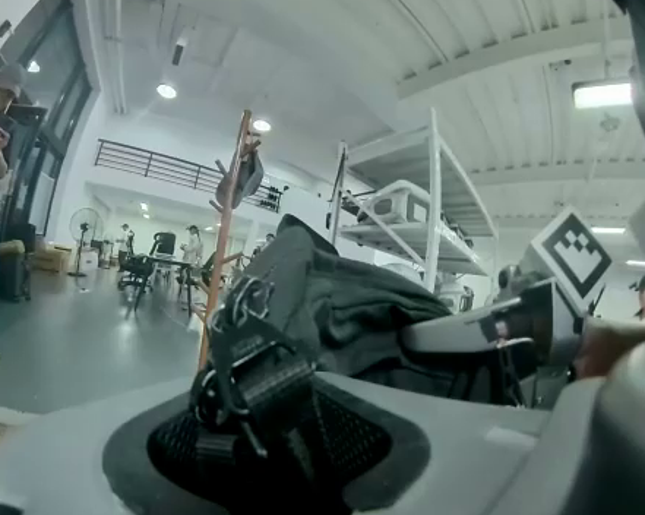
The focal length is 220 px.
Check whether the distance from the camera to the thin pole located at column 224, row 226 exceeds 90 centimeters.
Nope

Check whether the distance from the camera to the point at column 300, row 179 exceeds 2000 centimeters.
Nope

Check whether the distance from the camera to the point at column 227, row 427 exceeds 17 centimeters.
Nope

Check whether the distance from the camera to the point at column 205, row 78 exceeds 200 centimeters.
Yep

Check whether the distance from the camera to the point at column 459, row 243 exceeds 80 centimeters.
Yep

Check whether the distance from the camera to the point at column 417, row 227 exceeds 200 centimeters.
Nope

